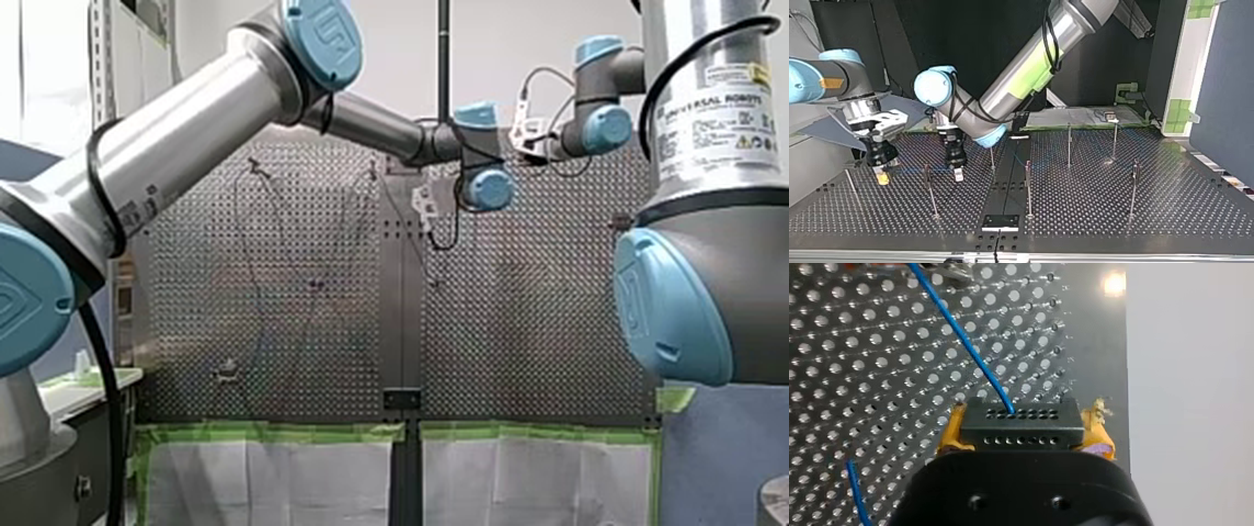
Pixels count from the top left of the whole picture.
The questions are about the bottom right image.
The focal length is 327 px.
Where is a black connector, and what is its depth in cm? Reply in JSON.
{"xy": [1019, 420], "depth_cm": 11.7}
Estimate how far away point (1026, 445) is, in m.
0.116
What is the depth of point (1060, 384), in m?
0.298
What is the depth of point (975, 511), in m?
0.068
